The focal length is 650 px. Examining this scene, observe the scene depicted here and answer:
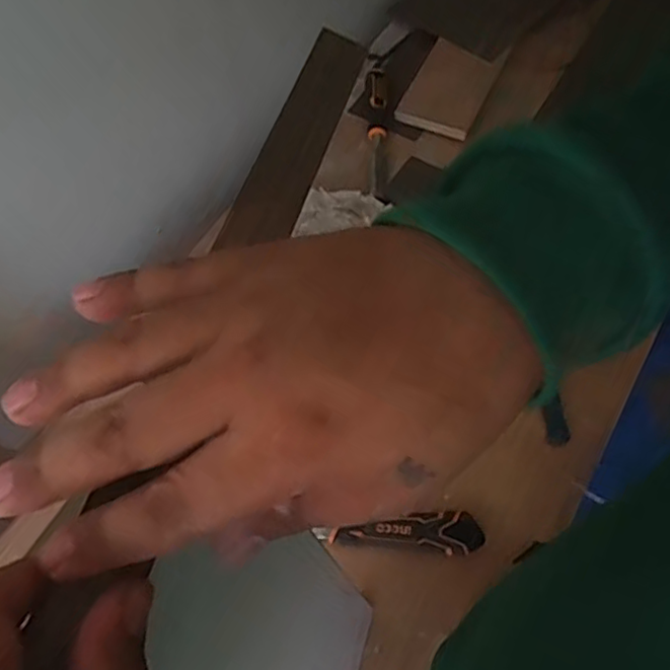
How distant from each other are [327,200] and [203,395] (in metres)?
0.793

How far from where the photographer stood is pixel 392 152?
1016 mm

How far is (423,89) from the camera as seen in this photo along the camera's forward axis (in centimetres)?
96.3

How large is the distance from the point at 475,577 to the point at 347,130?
66.0cm

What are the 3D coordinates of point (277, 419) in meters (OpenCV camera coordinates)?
(-0.015, 0.022, 0.169)

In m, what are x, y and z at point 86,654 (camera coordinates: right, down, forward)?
(-0.070, 0.089, 0.183)

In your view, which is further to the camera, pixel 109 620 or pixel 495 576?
pixel 495 576

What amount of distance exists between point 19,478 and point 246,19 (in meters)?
0.866

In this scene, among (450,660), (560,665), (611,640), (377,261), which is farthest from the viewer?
(450,660)

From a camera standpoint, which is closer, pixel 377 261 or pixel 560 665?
pixel 377 261

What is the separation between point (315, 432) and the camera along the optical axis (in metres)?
0.167

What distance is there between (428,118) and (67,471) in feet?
3.004

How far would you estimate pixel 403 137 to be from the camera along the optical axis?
1016 millimetres

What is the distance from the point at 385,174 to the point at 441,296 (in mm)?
816

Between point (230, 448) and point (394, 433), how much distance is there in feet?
0.146

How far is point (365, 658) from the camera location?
67.6cm

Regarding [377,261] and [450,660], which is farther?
[450,660]

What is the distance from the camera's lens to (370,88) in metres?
1.025

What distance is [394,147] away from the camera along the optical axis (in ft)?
3.332

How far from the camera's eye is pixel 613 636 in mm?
275

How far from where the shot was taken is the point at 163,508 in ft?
0.598

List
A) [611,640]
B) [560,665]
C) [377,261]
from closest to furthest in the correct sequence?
[377,261] < [611,640] < [560,665]

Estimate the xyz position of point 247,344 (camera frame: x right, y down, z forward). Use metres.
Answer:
(-0.024, 0.003, 0.181)
